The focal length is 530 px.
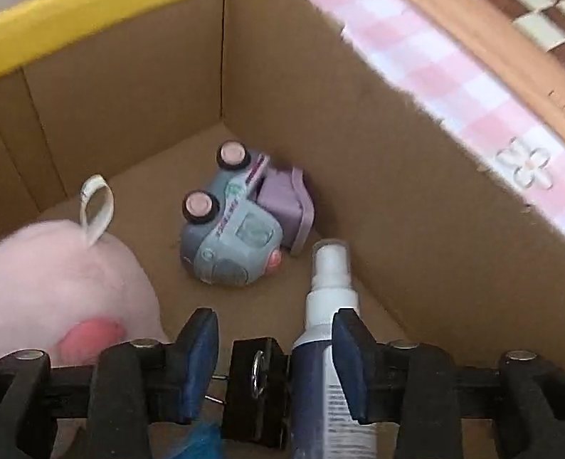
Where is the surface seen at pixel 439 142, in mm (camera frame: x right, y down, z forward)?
(48, -26, 155)

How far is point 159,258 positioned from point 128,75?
8.5 cm

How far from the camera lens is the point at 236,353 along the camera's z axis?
0.657 feet

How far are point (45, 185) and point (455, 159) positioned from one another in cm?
18.4

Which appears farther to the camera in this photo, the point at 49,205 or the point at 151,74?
the point at 49,205

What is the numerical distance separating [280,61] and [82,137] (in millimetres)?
96

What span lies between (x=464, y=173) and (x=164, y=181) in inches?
6.33

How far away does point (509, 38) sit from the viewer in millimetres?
304

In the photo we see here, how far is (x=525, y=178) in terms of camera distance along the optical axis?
29.1cm

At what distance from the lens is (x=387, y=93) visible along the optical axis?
0.164 metres

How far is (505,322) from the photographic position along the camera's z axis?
16.4 centimetres

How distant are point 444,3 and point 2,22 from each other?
0.949 feet

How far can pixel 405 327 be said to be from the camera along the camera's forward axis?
0.227 m

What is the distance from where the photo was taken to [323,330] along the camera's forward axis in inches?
7.88

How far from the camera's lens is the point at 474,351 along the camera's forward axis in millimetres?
188

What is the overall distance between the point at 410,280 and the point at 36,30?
169mm

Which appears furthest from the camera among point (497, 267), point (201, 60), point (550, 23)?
point (550, 23)

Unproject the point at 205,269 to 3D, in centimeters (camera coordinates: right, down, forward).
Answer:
(-3.1, 1.6, 21.6)

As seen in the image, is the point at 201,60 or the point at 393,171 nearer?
the point at 393,171

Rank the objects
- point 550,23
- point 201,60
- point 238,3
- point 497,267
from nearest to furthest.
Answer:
1. point 497,267
2. point 238,3
3. point 201,60
4. point 550,23

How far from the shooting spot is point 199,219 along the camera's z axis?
0.678 feet

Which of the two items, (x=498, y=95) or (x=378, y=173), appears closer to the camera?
(x=378, y=173)

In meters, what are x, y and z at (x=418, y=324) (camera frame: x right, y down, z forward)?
(0.057, 0.040, 0.214)
